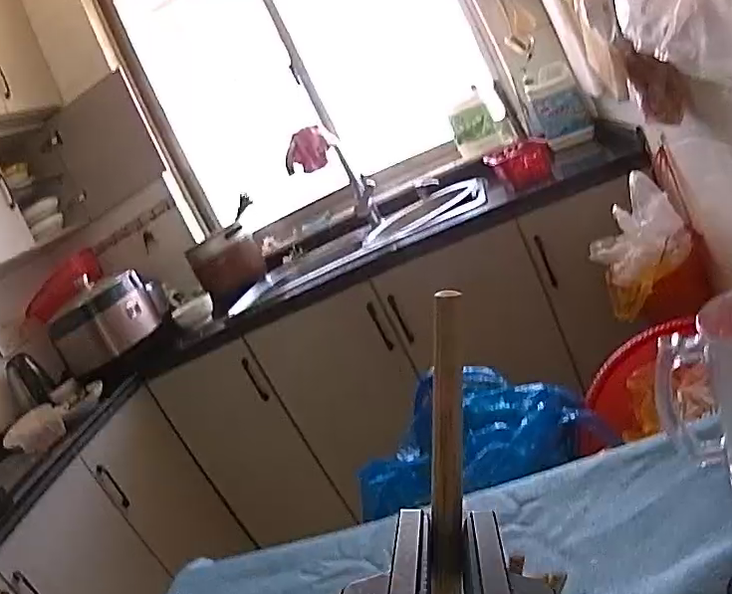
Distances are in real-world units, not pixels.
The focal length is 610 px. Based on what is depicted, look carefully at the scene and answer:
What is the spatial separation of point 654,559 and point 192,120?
2029mm

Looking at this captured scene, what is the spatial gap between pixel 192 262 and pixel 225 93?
0.603 m

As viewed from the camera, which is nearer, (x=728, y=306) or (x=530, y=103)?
(x=728, y=306)

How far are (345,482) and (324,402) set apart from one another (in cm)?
25.4

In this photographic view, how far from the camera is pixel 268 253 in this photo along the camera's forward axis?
2048 mm

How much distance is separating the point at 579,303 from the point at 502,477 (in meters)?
0.791

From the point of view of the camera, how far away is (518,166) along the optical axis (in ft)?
4.618

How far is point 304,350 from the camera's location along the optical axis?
1533 mm

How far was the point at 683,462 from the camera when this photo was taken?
1.469 ft

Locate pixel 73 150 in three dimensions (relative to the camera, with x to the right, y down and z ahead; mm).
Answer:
(-1072, -552, 2014)

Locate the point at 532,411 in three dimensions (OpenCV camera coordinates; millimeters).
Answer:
(213, 146, 757)

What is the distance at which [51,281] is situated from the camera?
1.851m

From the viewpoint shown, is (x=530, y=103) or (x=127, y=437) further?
(x=530, y=103)

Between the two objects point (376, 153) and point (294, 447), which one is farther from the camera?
point (376, 153)

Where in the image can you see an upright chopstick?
(444, 399)

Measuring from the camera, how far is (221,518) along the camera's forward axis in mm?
1704

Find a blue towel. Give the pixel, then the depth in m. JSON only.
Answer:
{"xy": [646, 547], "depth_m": 0.388}

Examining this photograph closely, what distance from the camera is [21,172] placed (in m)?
1.892

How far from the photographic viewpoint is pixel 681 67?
0.492 meters
